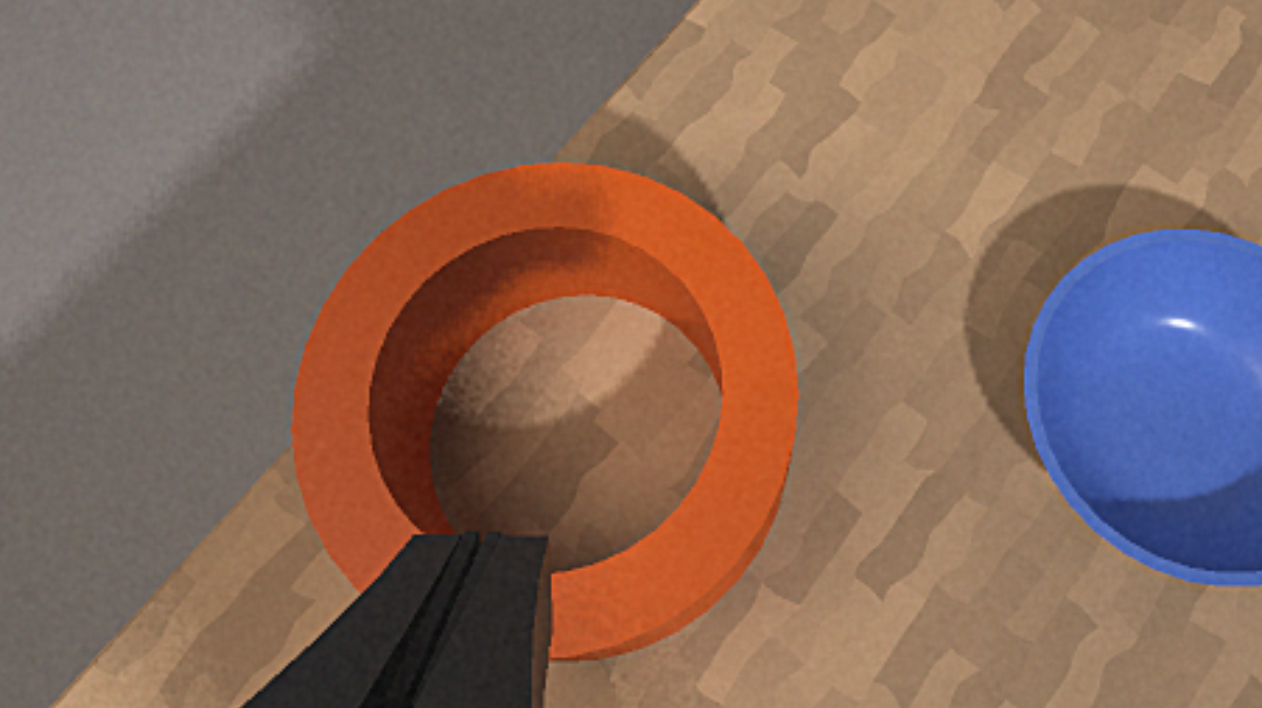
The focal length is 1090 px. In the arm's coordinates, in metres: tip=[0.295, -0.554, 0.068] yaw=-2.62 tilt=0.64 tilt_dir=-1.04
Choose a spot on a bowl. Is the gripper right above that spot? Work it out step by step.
Bowl: pixel (1210, 407)
Going straight down, the gripper lands at: (565, 604)
Offset right in the image ~ 0.154 m
Offset up in the image ~ 0.051 m
Image right, in the arm's axes = (cos(yaw), sin(yaw)) = (cos(-2.62), sin(-2.62)) = (-0.867, -0.498)
Image up, in the arm's axes = (-sin(yaw), cos(yaw)) = (0.498, -0.867)
Move = offset right * image right + offset up * image up = 0.154 * (-0.867, -0.498) + 0.051 * (0.498, -0.867) = (-0.108, -0.121) m
New position = tip + move = (0.295, -0.554) + (-0.108, -0.121) = (0.187, -0.675) m
Distance to move = sqrt((-0.108)**2 + (-0.121)**2) = 0.162 m
Lined up (within 0.02 m)? 0.162 >= 0.02, so no
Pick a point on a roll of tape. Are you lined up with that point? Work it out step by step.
Roll of tape: pixel (496, 275)
Going straight down, the gripper lands at: (565, 604)
Offset right in the image ~ -0.024 m
Offset up in the image ~ 0.077 m
Image right, in the arm's axes = (cos(yaw), sin(yaw)) = (cos(-2.62), sin(-2.62)) = (-0.867, -0.498)
Image up, in the arm's axes = (-sin(yaw), cos(yaw)) = (0.498, -0.867)
Move = offset right * image right + offset up * image up = -0.024 * (-0.867, -0.498) + 0.077 * (0.498, -0.867) = (0.059, -0.055) m
New position = tip + move = (0.295, -0.554) + (0.059, -0.055) = (0.354, -0.609) m
Distance to move = sqrt(0.059**2 + (-0.055)**2) = 0.081 m
Lined up (within 0.02 m)? 0.081 >= 0.02, so no
